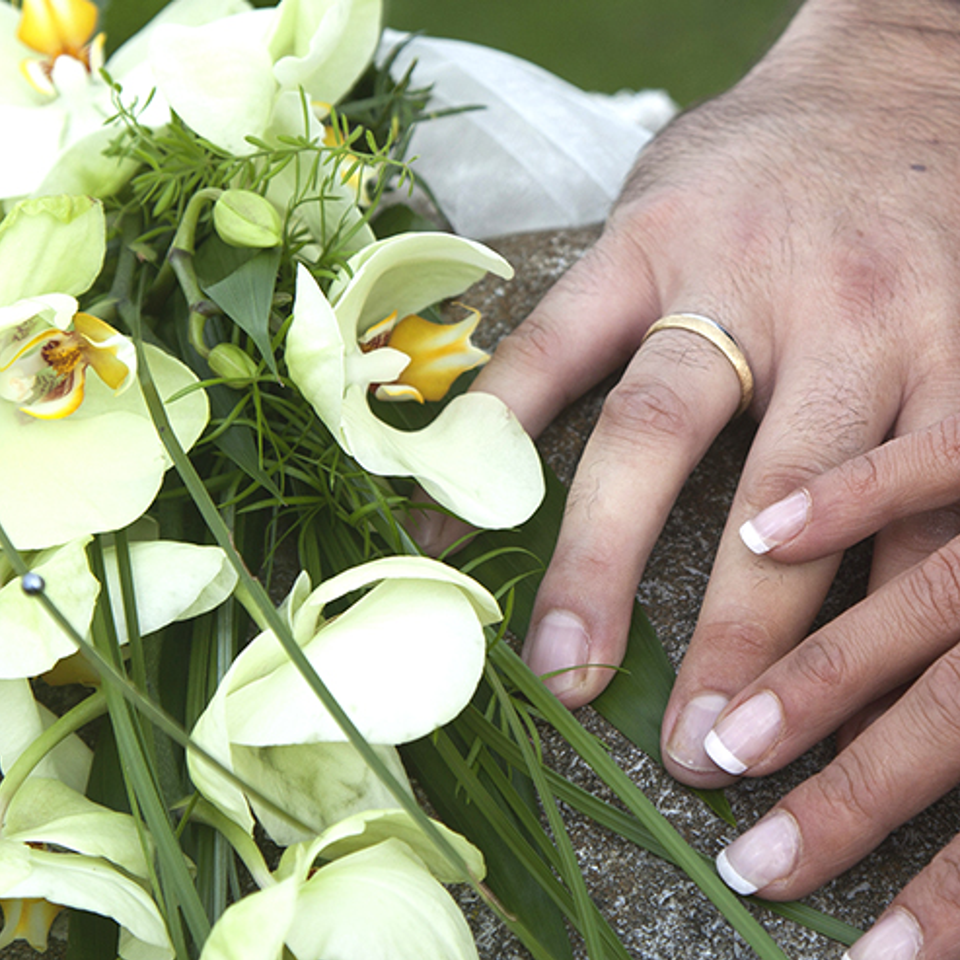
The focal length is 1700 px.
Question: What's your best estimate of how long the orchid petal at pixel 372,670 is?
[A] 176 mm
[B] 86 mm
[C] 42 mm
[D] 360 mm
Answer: C

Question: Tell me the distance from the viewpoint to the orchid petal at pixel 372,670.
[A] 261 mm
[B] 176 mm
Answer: A

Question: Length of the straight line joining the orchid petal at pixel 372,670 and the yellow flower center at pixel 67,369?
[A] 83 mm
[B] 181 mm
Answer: A

